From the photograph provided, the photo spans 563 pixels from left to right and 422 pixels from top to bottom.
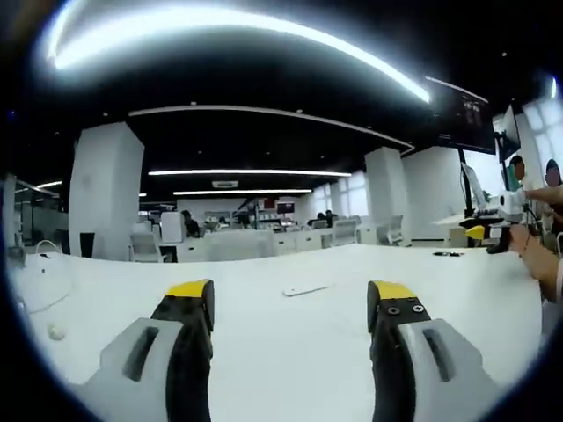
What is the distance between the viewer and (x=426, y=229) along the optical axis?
412.0 centimetres

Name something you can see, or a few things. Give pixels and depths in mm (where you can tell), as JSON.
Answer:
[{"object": "dark screen", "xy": [462, 114]}, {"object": "white desk", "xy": [264, 352], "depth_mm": 264}, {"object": "small flat white strip", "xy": [305, 289], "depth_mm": 623}]

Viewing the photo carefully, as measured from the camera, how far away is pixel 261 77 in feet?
7.540

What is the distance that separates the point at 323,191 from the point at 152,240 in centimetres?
545.5

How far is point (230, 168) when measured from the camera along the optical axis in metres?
5.079

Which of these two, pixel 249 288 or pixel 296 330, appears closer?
pixel 296 330

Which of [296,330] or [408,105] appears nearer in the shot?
[296,330]

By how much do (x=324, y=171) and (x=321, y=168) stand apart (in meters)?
0.142

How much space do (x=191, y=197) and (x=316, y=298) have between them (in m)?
5.722

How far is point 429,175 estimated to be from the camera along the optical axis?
4054 millimetres

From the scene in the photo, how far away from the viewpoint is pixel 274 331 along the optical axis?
1.133 ft

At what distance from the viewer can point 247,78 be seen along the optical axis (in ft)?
7.458

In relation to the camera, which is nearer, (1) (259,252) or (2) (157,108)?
(1) (259,252)

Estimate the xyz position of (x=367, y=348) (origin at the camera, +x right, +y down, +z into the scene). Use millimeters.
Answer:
(139, 250, 233)

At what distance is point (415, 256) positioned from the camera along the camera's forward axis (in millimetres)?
750

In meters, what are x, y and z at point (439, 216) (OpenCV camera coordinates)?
(4.009, 0.270, 3.714)

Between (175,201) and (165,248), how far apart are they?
3.419 meters

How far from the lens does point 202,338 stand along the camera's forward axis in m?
0.063
